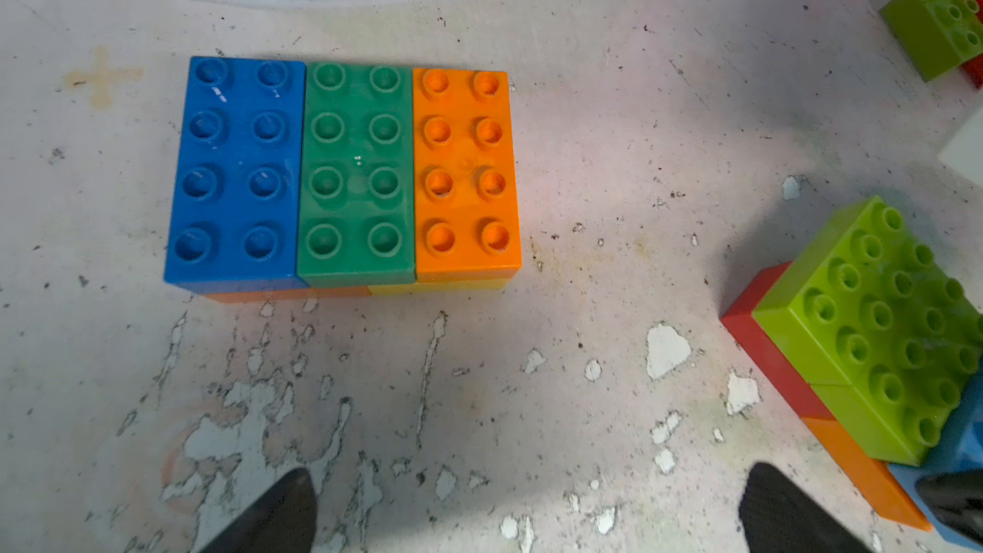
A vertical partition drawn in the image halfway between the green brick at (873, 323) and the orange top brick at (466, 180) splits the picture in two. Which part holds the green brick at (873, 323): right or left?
right
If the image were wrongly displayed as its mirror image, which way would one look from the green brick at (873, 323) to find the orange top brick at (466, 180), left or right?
right
